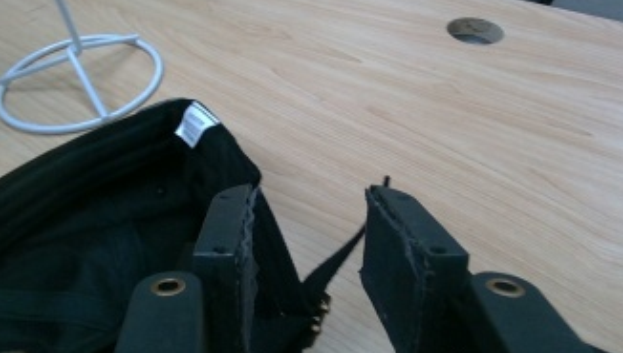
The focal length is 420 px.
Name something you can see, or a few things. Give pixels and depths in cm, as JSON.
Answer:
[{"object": "thin black strap", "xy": [339, 250], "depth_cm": 23.2}]

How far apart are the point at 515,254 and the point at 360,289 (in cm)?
8.9

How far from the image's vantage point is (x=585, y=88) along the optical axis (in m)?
0.34

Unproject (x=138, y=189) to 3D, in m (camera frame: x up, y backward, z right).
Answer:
(-0.008, -0.238, -0.103)

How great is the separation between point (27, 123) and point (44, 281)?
15.1 centimetres

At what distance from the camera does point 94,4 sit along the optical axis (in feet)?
1.42

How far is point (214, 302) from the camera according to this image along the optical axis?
7.3 cm

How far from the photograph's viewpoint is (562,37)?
39.5cm

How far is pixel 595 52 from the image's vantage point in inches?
14.91

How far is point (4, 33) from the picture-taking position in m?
0.39

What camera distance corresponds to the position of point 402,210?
9.2cm

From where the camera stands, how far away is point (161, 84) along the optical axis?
0.33 m

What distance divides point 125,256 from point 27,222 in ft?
0.20

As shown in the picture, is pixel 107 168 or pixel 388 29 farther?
pixel 388 29

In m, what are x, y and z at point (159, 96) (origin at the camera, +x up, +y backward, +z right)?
(0.064, -0.324, -0.121)

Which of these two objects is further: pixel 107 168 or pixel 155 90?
pixel 155 90

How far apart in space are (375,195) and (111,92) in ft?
0.95

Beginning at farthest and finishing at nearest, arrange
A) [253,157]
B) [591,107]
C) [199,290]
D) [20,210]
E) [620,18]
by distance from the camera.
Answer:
[620,18] → [591,107] → [253,157] → [20,210] → [199,290]
